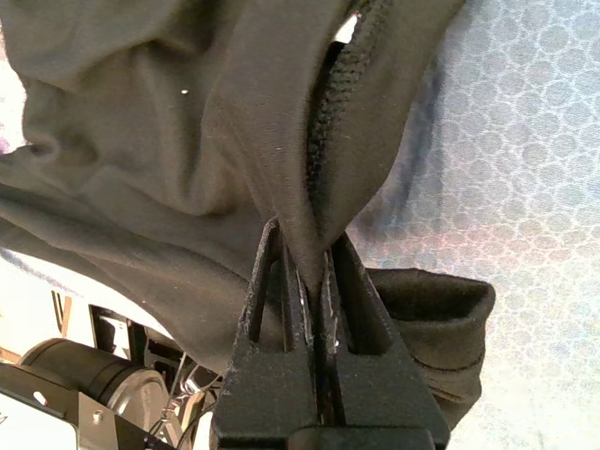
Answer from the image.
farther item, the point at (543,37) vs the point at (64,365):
the point at (64,365)
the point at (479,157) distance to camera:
14.0 centimetres
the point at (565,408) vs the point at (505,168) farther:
the point at (565,408)
